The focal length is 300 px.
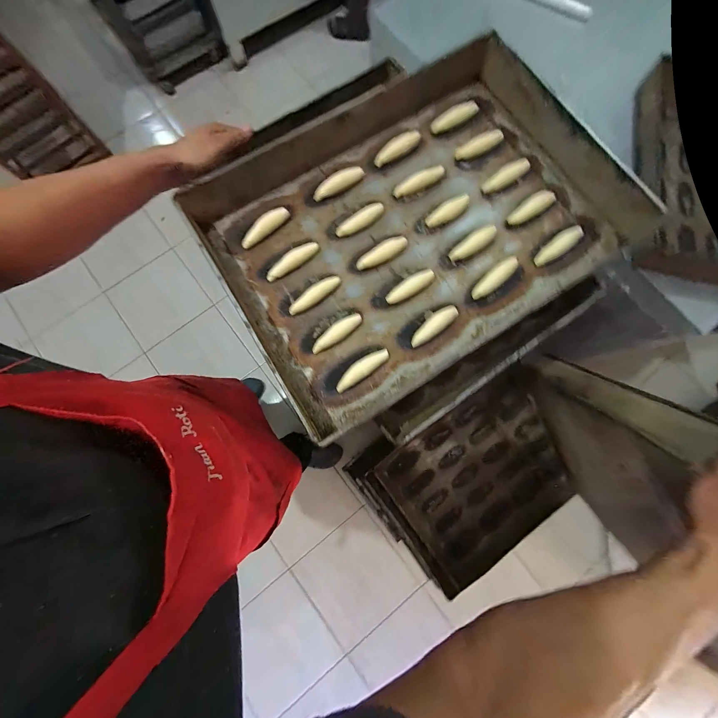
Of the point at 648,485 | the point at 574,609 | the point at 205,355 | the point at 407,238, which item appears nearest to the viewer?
the point at 574,609

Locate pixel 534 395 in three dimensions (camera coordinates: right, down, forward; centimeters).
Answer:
(49.6, 10.4, 85.6)

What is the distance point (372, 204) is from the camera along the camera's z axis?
0.43 metres

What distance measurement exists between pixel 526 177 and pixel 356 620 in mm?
1921

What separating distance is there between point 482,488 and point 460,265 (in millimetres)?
675

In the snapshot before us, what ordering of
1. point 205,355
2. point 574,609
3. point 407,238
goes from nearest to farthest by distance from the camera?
point 574,609 → point 407,238 → point 205,355

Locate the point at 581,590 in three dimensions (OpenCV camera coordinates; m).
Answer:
(0.201, 0.210, 0.274)

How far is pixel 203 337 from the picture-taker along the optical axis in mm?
1499

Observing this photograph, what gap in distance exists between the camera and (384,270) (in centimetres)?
41.3

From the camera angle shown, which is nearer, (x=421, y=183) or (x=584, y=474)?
(x=421, y=183)

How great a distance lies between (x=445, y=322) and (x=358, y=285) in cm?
12.6

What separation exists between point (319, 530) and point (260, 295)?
49.04 inches

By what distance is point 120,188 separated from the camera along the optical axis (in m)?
0.37

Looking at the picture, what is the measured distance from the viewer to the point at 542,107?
1.446 ft

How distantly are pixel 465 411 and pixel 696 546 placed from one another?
61.8cm

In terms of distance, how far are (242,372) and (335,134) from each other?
4.048 feet

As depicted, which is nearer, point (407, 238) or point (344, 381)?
point (344, 381)

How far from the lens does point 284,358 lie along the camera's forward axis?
39.3 centimetres

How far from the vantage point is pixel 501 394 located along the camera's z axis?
2.832ft

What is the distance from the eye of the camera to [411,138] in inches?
17.67

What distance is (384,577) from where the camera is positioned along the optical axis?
63.25 inches

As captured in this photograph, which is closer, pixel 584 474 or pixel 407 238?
pixel 407 238

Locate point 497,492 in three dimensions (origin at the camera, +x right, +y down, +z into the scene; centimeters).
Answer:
(37.8, 36.4, 82.8)
